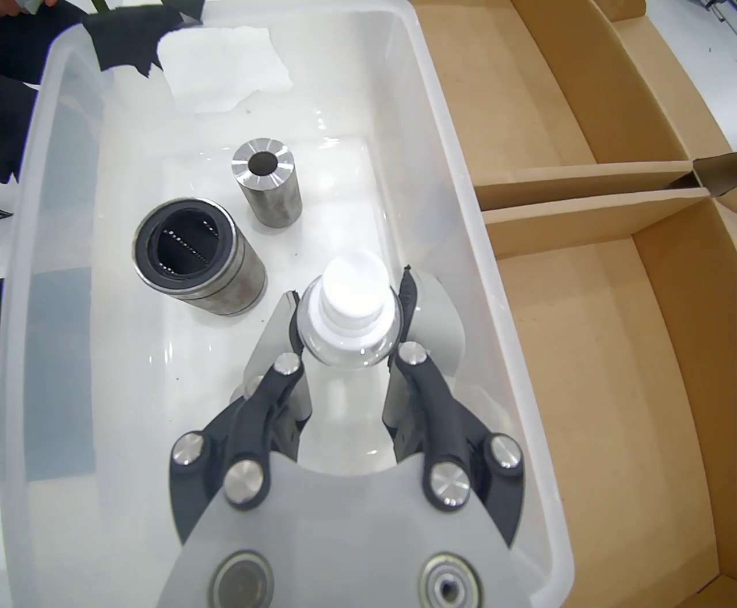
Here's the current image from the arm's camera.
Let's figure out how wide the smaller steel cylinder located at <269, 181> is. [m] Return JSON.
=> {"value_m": 0.037}
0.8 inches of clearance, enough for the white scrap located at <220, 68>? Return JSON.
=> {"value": false}
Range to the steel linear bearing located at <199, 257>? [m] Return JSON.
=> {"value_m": 0.176}
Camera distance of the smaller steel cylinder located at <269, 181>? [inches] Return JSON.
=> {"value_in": 6.5}
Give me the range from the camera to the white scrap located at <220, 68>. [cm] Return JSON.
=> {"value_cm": 16.2}
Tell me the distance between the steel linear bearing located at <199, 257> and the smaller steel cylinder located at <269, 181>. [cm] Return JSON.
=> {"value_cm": 6.7}
